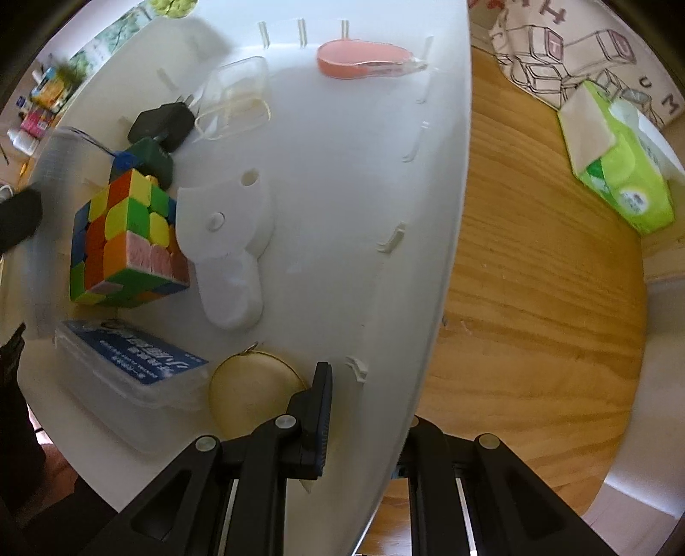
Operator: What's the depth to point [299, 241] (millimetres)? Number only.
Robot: 136
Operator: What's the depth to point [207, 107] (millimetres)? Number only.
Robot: 147
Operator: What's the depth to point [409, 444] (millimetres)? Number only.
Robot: 71
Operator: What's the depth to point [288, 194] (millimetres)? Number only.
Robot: 139
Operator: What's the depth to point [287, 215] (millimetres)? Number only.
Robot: 138
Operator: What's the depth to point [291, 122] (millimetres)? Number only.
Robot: 144
